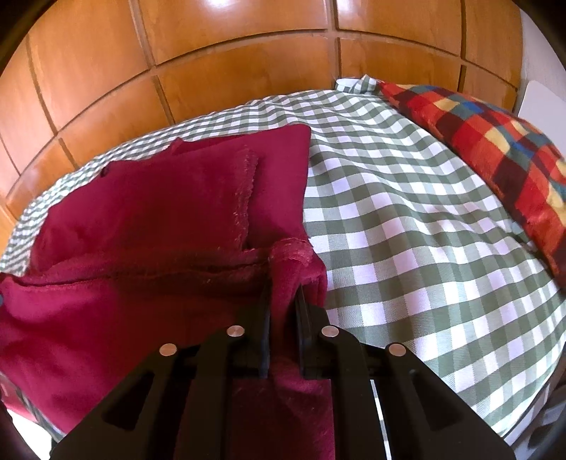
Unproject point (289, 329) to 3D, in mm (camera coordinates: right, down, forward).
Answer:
(3, 43, 97)

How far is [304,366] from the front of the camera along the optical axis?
0.065m

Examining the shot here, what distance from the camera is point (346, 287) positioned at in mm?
131

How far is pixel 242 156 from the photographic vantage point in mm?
166

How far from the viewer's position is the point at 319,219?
0.560 feet

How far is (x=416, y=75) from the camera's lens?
0.349 metres

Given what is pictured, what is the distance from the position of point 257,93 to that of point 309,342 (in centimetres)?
48.5

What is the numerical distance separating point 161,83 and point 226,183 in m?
0.418

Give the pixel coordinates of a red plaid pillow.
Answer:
[495,141]

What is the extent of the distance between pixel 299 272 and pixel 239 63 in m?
0.452

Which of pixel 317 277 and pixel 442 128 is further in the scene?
pixel 442 128

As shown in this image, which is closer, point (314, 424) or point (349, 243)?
point (314, 424)

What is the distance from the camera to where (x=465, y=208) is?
0.160 meters

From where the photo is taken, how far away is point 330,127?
0.258 metres

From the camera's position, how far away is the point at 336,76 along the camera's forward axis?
1.237ft

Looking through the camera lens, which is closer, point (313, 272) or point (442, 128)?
point (313, 272)

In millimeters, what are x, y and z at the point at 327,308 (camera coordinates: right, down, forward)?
(27, 42, 123)

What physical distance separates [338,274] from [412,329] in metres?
0.060
